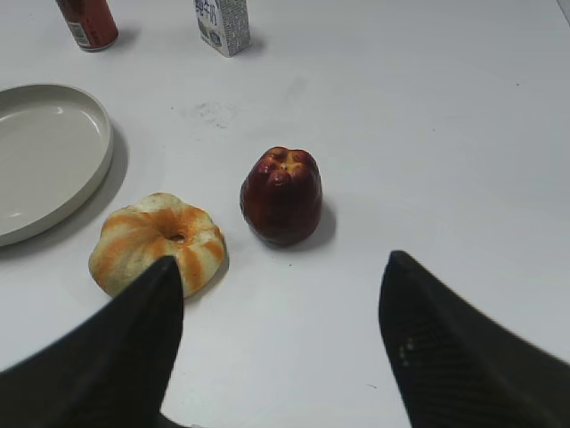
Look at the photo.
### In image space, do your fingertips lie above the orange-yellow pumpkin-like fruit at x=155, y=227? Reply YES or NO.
NO

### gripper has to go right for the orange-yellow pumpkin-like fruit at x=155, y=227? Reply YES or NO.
NO

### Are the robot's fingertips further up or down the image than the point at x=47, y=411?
up

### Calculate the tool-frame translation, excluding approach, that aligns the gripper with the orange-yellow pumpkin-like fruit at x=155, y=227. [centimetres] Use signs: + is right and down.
-10.4, 10.4

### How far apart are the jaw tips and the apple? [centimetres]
21.3

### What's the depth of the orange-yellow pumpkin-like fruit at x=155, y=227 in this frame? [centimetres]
37.2

